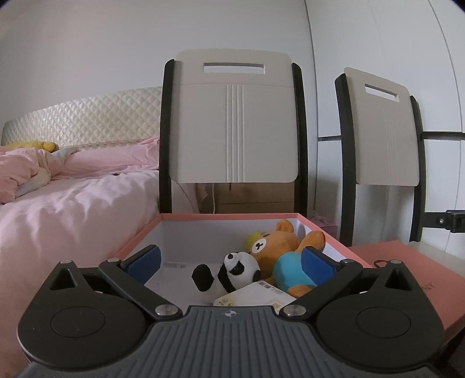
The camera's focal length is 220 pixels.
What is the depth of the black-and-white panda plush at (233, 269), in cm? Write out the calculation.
Actual size ≈ 9.6 cm
Edge pixels: (197, 288), (255, 259)
Size in the image = √((255 - 197)² + (288 - 259)²) = 65 px
Distance from the camera = focal length · actual size / size in the image = 220 · 9.6 / 65 = 32.5 cm
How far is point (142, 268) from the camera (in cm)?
11.1
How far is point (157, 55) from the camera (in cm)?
118.8
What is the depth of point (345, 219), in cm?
50.6
